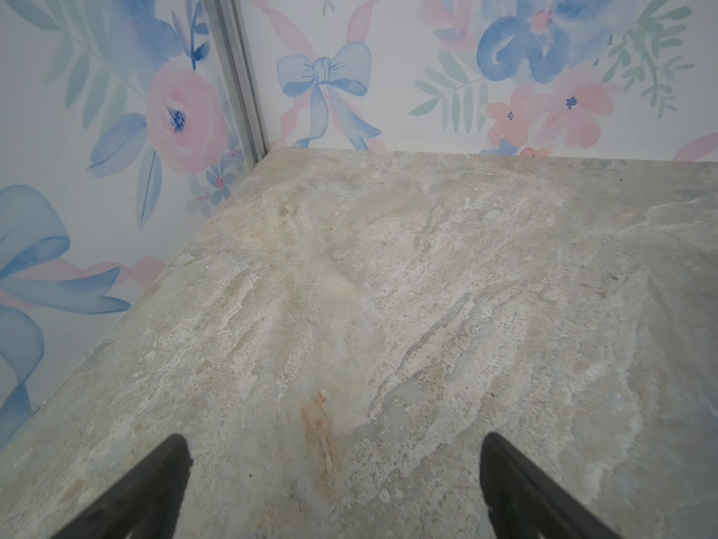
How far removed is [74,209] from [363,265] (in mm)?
270

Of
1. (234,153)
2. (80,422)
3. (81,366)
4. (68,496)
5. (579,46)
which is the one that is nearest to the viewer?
(68,496)

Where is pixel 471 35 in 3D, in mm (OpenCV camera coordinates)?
(137, -269, 389)

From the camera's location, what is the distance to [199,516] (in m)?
0.16

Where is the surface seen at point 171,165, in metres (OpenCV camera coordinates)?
(-0.236, -0.121, 0.361)

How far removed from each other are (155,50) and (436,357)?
0.41 metres

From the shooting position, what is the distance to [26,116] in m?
0.22

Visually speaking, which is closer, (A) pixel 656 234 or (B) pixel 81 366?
(B) pixel 81 366

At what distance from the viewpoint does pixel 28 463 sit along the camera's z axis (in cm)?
17.2

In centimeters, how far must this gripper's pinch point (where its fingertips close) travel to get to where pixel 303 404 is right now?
11.5

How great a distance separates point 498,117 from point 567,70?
8.1cm

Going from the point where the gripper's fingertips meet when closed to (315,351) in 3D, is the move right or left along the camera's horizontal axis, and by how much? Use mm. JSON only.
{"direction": "left", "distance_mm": 26}

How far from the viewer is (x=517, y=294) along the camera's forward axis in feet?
0.87

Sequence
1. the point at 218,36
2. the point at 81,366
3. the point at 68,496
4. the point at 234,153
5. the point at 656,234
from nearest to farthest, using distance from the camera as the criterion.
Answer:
the point at 68,496 < the point at 81,366 < the point at 656,234 < the point at 218,36 < the point at 234,153

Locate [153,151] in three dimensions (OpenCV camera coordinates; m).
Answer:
(-0.239, -0.128, 0.333)

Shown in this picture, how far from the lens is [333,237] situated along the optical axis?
326 millimetres

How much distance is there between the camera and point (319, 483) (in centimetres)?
16.7

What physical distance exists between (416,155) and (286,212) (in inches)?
8.47

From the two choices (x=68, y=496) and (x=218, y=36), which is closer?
(x=68, y=496)

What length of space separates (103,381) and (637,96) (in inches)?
24.42

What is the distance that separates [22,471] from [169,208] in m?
0.28

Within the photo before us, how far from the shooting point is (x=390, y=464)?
0.574 ft

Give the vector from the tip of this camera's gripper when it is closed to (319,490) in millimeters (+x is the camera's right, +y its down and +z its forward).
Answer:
(-14, 63, 73)

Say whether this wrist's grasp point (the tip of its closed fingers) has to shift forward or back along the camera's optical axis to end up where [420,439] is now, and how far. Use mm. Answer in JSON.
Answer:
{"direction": "forward", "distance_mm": 92}

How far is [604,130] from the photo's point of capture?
16.63 inches

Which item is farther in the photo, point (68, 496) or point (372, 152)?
point (372, 152)

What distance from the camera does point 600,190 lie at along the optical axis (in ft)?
1.22
